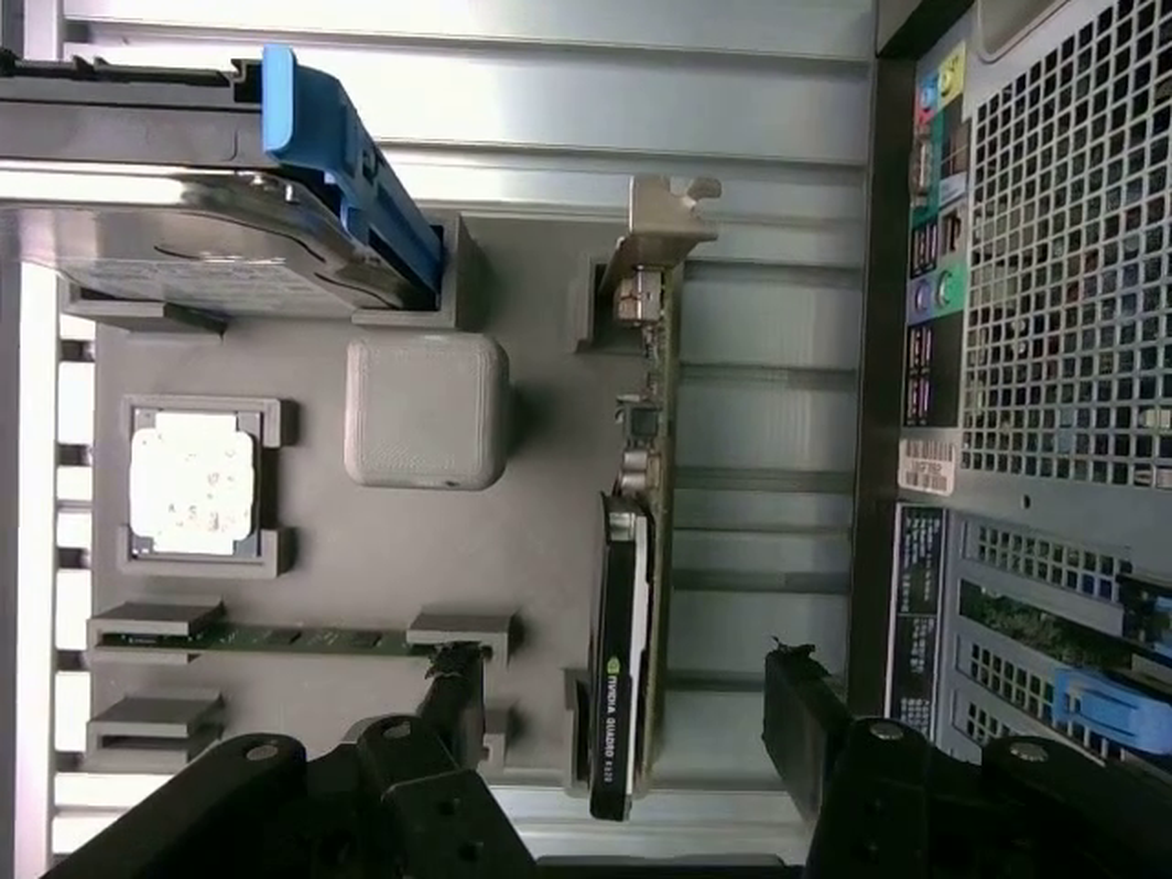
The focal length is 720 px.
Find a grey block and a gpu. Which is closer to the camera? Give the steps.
Grey block: at (425, 409), depth: about 13.0 cm
Gpu: at (640, 552), depth: about 19.6 cm
Depths: 13.0 < 19.6
Closer: grey block
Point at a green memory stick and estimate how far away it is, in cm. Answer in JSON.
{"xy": [277, 638], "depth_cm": 25.7}
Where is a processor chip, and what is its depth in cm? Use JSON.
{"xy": [193, 480], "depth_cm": 25.3}
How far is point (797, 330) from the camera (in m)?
0.275
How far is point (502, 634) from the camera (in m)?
0.247
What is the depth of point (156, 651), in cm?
24.2
